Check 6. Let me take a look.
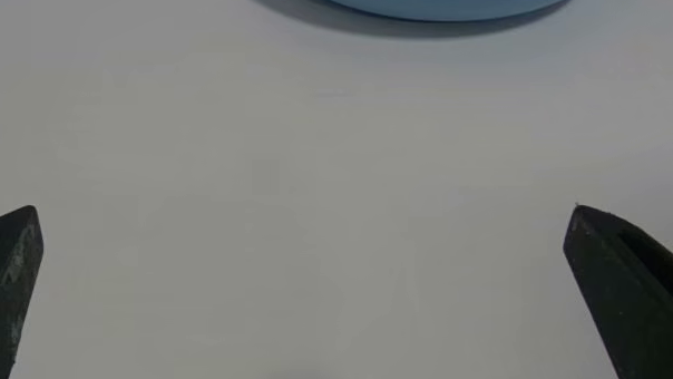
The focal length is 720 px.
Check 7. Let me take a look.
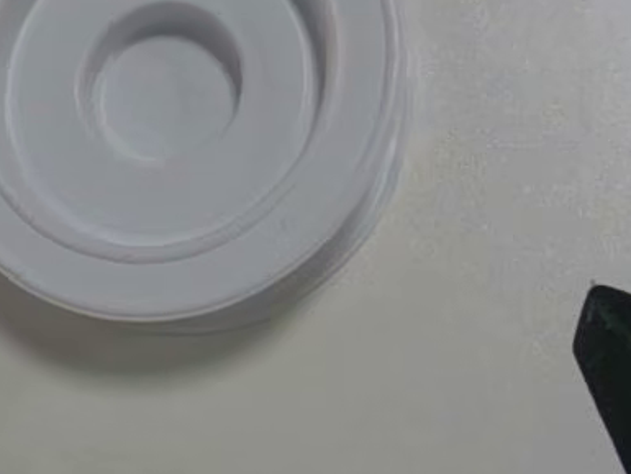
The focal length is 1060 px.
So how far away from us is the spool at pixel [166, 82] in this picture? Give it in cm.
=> 24
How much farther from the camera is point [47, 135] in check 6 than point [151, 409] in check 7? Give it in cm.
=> 4
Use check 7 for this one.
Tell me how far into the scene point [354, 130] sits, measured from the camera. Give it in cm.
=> 22
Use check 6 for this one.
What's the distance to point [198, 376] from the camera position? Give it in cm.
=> 20
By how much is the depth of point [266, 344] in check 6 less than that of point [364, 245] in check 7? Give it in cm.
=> 3
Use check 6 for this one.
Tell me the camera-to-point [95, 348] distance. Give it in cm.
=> 21
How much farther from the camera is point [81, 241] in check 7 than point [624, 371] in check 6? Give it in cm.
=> 11
